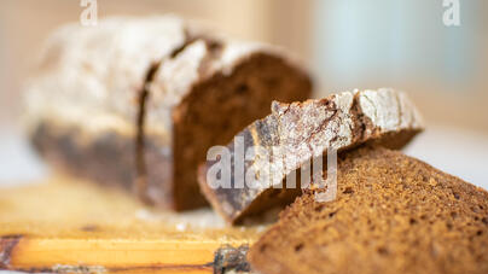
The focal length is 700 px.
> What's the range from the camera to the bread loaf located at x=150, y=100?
386 mm
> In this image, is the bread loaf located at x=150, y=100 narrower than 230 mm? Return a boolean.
True
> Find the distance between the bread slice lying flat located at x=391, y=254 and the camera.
251 mm
